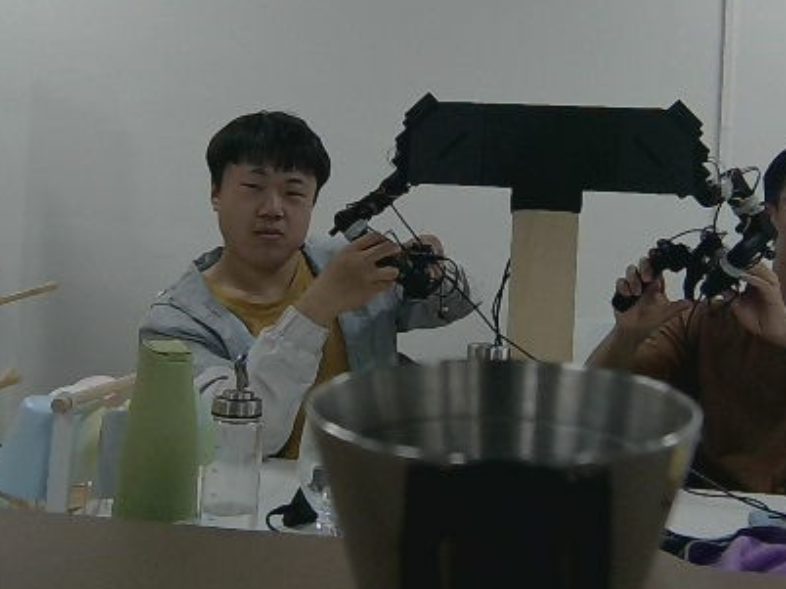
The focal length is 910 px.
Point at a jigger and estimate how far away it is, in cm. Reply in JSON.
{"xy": [472, 539], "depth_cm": 24.0}
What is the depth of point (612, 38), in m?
2.62
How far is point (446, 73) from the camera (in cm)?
266.0
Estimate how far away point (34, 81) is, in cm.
276.3
